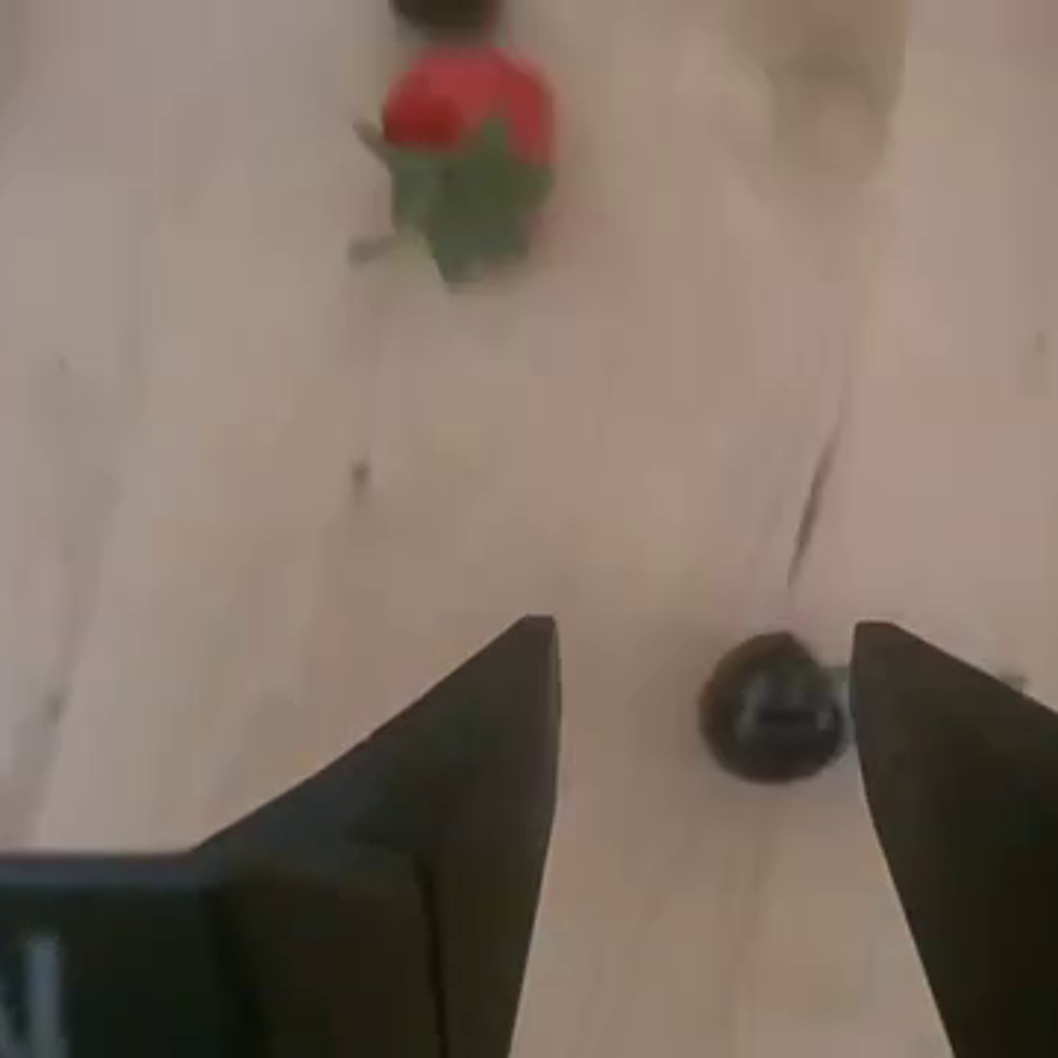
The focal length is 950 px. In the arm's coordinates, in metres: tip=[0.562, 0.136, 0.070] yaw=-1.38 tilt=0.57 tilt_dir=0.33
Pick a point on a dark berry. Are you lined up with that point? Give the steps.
Dark berry: pixel (771, 706)
Spot straight below the gripper: (710, 695)
Offset right in the picture ≈ 0.010 m
Offset up in the picture ≈ -0.002 m
Picture right, in the arm's axes = (cos(yaw), sin(yaw)) = (cos(-1.38), sin(-1.38)) = (0.190, -0.982)
Picture up, in the arm's axes = (-sin(yaw), cos(yaw)) = (0.982, 0.190)
Move = offset right × picture right + offset up × picture up = 0.010 × (0.190, -0.982) + (-0.002) × (0.982, 0.190) = (0.000, -0.010) m
Target = tip + move = (0.562, 0.136) + (0.000, -0.010) = (0.562, 0.126) m
Distance to move = √(0.000² + (-0.010)²) = 0.010 m
Lined up (within 0.02 m)? 0.010 < 0.02, so yes
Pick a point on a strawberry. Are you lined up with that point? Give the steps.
Strawberry: pixel (468, 121)
Spot straight below the gripper: (710, 695)
Offset right in the picture ≈ -0.042 m
Offset up in the picture ≈ 0.103 m
Picture right, in the arm's axes = (cos(yaw), sin(yaw)) = (cos(-1.38), sin(-1.38)) = (0.190, -0.982)
Picture up, in the arm's axes = (-sin(yaw), cos(yaw)) = (0.982, 0.190)
Move = offset right × picture right + offset up × picture up = -0.042 × (0.190, -0.982) + 0.103 × (0.982, 0.190) = (0.093, 0.061) m
Target = tip + move = (0.562, 0.136) + (0.093, 0.061) = (0.655, 0.197) m
Distance to move = √(0.093² + 0.061²) = 0.111 m
Lined up (within 0.02 m)? 0.111 ≥ 0.02, so no
